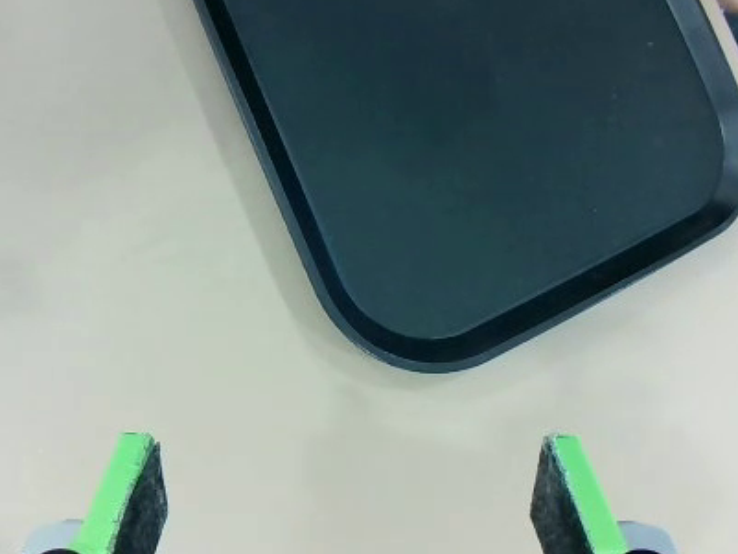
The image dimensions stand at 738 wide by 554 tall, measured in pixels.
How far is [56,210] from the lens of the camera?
0.873 ft

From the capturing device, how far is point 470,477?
30.4 cm

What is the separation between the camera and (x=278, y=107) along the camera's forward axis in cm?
28.6

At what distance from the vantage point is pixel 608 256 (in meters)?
0.320

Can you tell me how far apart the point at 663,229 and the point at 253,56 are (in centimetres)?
22.6

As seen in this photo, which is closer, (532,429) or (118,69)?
(118,69)

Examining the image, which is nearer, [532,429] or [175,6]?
[175,6]

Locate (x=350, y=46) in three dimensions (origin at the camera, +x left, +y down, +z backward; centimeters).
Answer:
(0.8, -10.6, -29.4)

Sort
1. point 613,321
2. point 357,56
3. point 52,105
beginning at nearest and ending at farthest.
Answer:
point 52,105
point 357,56
point 613,321

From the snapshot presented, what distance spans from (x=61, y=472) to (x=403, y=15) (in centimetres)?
26.3

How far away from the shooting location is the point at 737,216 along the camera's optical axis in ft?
1.072

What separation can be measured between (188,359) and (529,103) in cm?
20.1

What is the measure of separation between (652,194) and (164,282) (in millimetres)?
248

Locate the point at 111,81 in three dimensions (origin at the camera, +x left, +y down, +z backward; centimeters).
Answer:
(11.5, -8.7, -27.2)

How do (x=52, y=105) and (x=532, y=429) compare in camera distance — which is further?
(x=532, y=429)

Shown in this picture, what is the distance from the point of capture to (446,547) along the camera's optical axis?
0.984 feet

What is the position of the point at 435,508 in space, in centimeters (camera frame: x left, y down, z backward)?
(-3.2, 10.9, -29.9)

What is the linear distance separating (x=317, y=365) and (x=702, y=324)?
0.213 meters

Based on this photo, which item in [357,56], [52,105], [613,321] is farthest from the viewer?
[613,321]

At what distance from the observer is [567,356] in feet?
1.039

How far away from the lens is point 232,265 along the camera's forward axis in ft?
0.927

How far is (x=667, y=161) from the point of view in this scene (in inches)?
13.02

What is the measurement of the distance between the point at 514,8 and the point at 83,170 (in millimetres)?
223
